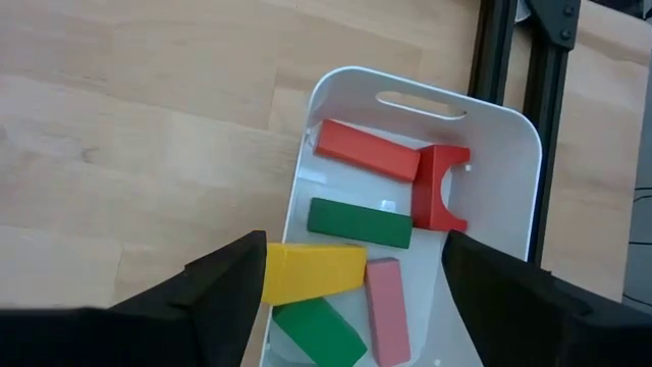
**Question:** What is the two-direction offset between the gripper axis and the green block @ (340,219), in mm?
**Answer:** It's 2 mm left and 49 mm down.

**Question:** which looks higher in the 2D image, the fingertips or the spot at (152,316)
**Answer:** In the 2D image, the fingertips appear higher than the spot at (152,316).

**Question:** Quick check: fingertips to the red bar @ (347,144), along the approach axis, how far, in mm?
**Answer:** Something like 135 mm.

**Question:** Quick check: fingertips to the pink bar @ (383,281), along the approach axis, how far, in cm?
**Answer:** 10.0 cm from the fingertips.

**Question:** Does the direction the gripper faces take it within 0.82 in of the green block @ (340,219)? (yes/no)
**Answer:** No

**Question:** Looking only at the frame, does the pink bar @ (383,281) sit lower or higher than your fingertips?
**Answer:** The pink bar @ (383,281) is lower in the frame.

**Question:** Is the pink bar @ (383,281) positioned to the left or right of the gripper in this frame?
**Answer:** Easy: right.

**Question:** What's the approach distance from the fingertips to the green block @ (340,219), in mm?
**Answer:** Estimated 113 mm.

